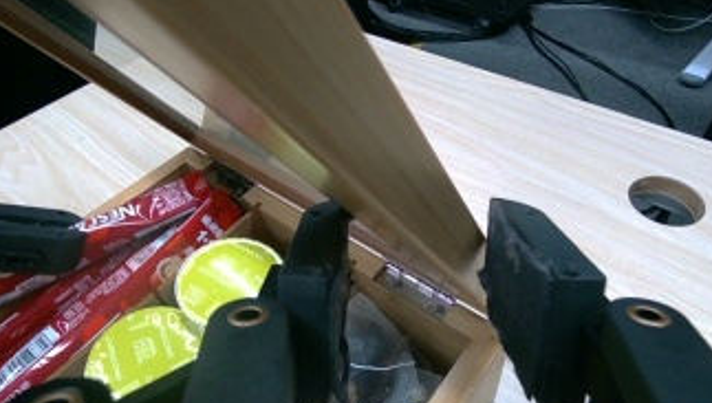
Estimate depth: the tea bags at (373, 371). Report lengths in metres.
0.201 metres
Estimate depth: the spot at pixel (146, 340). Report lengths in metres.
0.219 metres
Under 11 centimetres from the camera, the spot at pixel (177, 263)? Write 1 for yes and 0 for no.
0
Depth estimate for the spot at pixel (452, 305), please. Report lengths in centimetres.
21.0 centimetres
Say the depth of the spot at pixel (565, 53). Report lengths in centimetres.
162.3 centimetres
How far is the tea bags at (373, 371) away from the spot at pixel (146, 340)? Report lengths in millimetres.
104 millimetres
